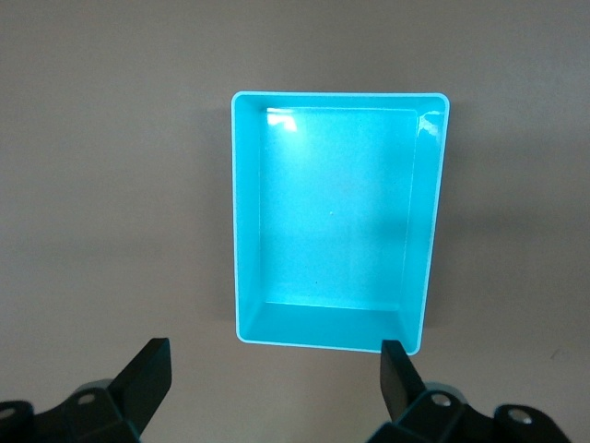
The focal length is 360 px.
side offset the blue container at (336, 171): 65 mm right.
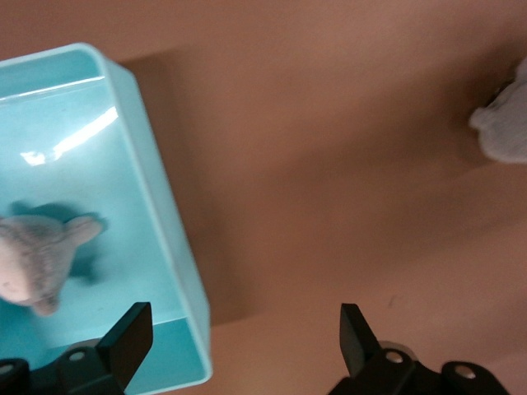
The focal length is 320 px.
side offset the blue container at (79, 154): 188 mm left.
